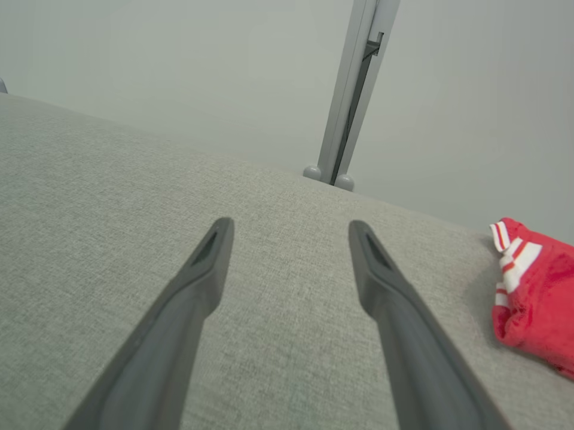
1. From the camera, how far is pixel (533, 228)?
20.5 inches.
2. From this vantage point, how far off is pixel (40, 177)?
9.4 inches.
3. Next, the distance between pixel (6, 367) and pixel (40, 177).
6.7 inches.
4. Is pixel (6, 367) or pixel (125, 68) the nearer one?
Pixel (6, 367).
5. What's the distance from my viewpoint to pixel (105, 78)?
26.9 inches.
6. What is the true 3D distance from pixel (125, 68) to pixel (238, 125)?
11.6 inches.
